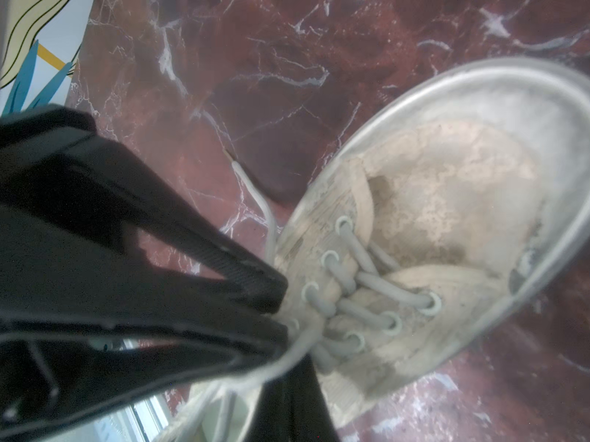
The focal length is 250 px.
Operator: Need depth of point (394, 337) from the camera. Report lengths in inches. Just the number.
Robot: 3.9
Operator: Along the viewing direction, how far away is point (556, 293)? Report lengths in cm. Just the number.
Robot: 11.3
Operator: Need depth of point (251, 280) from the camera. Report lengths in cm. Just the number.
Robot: 8.7
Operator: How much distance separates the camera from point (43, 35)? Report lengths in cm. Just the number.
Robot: 36.9
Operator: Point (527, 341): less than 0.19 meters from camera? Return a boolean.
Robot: True
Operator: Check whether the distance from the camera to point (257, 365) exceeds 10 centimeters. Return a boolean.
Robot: False
